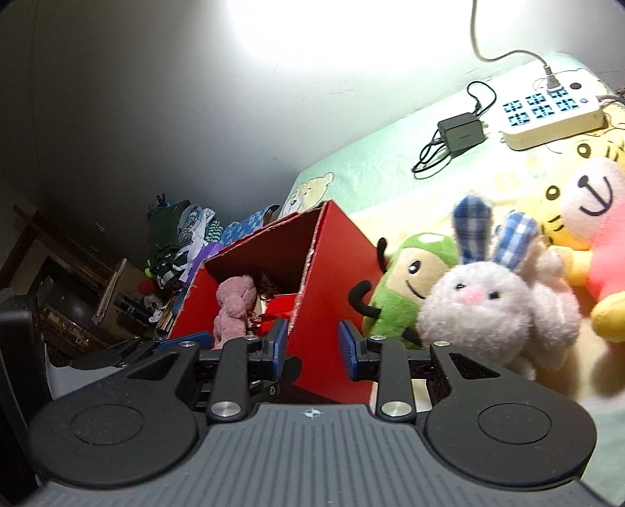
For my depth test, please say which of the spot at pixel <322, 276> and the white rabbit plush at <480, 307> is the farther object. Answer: The spot at pixel <322, 276> is further away.
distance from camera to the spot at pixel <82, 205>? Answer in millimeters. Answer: Roughly 1342 mm from the viewpoint.
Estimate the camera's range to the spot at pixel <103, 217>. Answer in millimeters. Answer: Approximately 1374 mm.
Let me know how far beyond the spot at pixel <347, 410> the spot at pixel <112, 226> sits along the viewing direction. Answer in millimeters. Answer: 1369 mm farther.
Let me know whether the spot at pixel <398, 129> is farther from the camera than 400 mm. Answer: Yes
